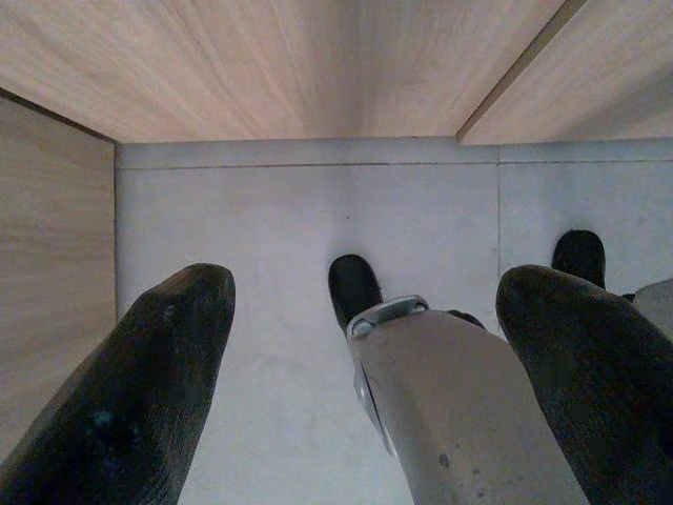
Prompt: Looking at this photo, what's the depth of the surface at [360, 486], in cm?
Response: approximately 65.0 cm

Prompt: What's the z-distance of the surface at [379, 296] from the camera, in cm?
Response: approximately 62.4 cm

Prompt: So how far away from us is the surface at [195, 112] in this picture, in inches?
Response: approximately 18.6 in

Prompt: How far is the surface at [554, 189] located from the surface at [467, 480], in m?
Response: approximately 0.594 m

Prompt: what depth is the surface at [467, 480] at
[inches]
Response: approximately 4.8 in

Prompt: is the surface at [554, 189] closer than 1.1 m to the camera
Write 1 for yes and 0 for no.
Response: 1

